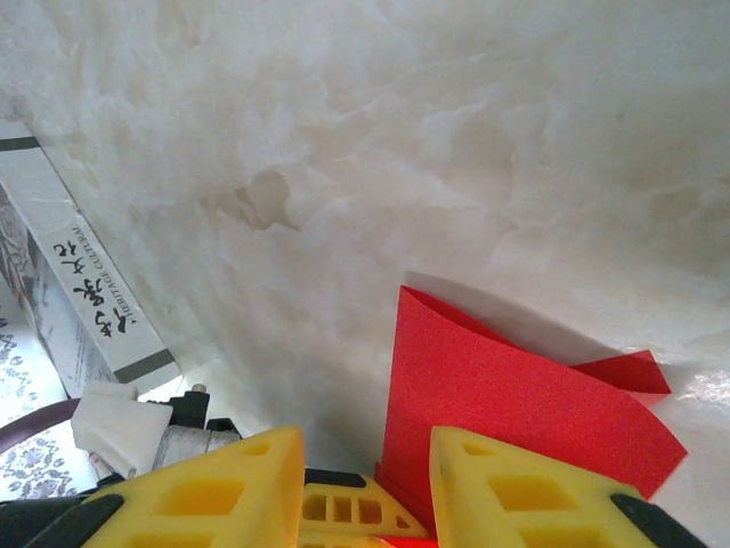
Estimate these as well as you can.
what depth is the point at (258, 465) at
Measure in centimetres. Roughly 7.3 centimetres.
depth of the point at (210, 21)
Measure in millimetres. 186 millimetres, roughly.
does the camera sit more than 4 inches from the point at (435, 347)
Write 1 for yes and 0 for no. 1
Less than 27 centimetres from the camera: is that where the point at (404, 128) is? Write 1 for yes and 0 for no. 1
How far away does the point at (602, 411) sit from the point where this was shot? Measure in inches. It's about 4.8 inches away.
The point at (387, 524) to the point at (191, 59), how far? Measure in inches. Roughly 8.8 inches in a straight line.
